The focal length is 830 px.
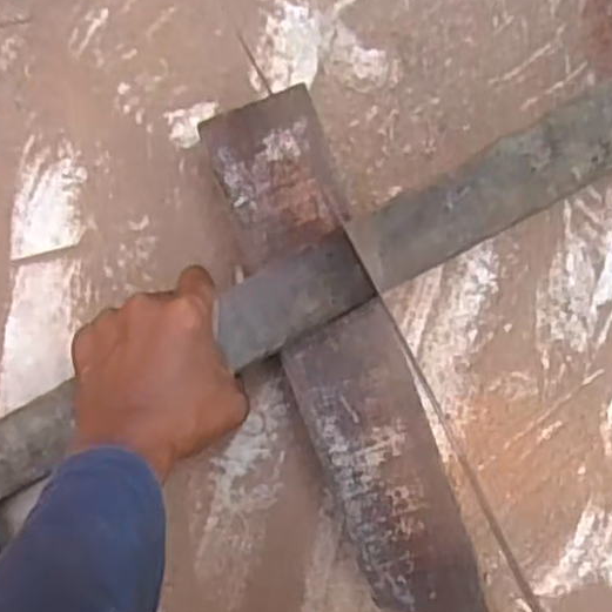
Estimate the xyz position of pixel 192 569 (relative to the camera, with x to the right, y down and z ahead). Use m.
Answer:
(-0.074, 0.170, 0.516)

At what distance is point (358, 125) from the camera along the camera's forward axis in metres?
0.558

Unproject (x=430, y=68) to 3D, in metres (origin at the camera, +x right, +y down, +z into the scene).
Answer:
(0.081, -0.147, 0.564)

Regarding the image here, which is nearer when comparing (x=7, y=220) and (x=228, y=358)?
(x=228, y=358)

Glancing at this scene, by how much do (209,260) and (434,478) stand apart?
0.201m

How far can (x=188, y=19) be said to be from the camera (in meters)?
0.572

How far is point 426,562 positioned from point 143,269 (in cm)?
25.8

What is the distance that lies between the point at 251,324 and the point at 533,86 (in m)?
0.252

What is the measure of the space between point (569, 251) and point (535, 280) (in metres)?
0.029

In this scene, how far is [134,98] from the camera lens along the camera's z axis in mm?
564

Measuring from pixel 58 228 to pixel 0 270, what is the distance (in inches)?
1.80

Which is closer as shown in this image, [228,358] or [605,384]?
[228,358]

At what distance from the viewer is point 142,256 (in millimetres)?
549

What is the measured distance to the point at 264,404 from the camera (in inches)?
20.93

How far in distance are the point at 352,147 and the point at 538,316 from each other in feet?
0.529

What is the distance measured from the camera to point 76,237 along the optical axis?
55.1 cm

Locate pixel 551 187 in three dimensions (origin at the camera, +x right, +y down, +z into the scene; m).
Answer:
(0.128, -0.059, 0.443)

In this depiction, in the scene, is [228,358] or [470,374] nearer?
[228,358]

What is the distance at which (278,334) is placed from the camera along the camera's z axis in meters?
0.462

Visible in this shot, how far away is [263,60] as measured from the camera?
56.7cm

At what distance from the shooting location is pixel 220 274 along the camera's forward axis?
54.2cm
